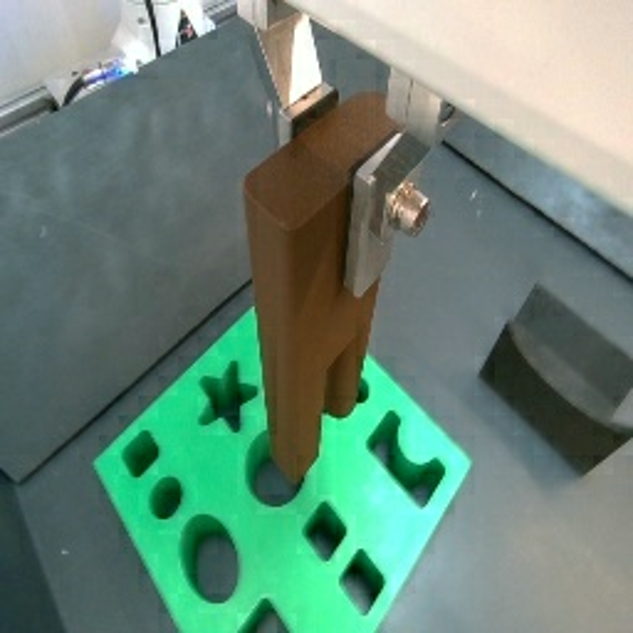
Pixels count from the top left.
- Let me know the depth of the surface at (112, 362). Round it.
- Roughly 0.40 m
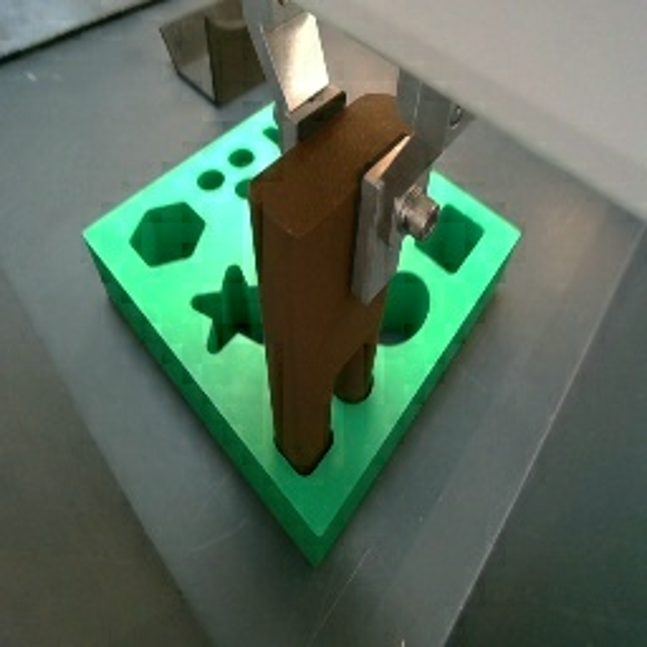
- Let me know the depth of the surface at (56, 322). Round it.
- Roughly 0.30 m
